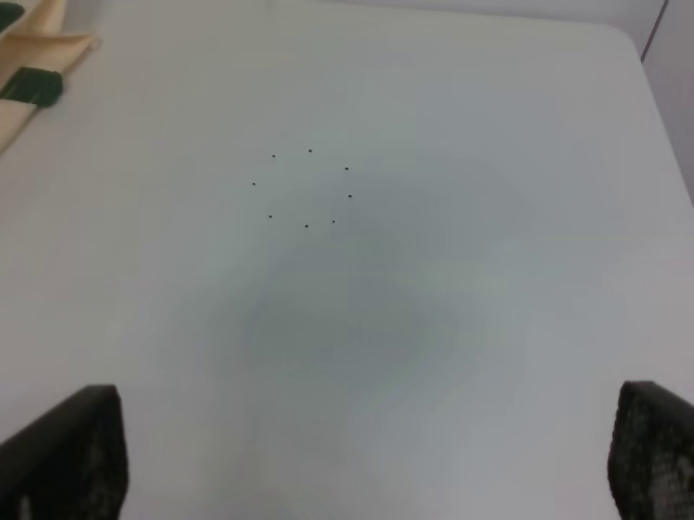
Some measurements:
Input: Compute the depth of the spot at pixel <306, 131> in camera coordinates. Use cm. Answer in JSON.
Output: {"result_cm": 57.8}
Input: Give an estimate of the distance between the spot at pixel <332, 161> and the spot at pixel <179, 261>. Use cm. Answer in JSON.
Output: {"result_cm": 15.7}
Input: Give me the range from the camera to the spot at pixel <332, 161>. Use cm. Answer in JSON.
Output: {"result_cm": 55.3}
Input: What's the camera depth reading for the spot at pixel <275, 252>, in cm? Answer in JSON.
Output: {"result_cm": 48.6}
Input: what's the real distance the spot at pixel <275, 252> to the spot at pixel <306, 131>
Use cm. Answer in JSON.
Output: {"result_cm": 14.2}
